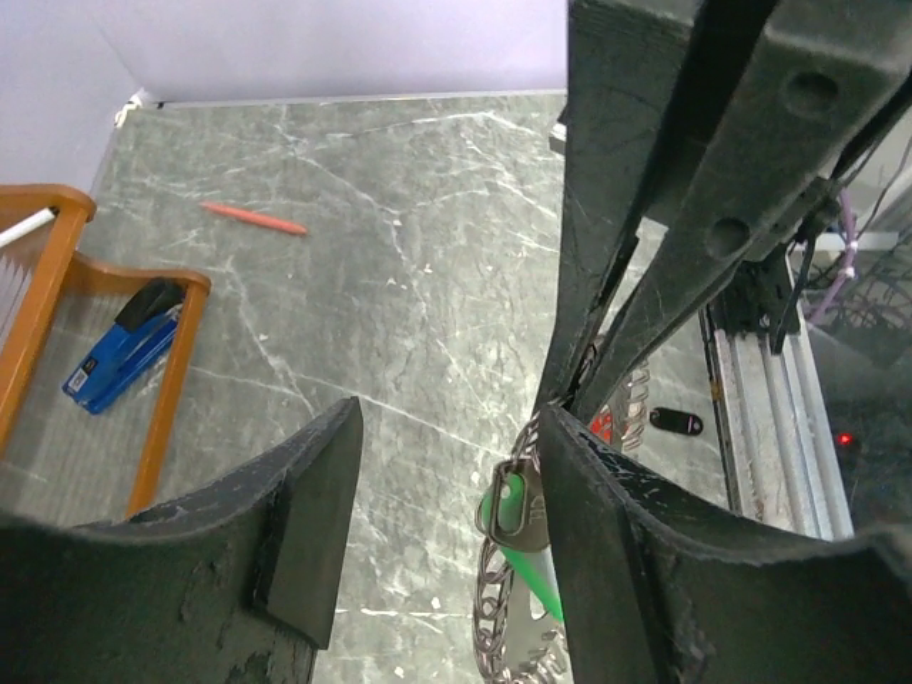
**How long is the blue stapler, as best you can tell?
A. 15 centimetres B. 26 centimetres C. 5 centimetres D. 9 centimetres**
A.

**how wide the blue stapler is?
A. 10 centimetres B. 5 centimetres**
B.

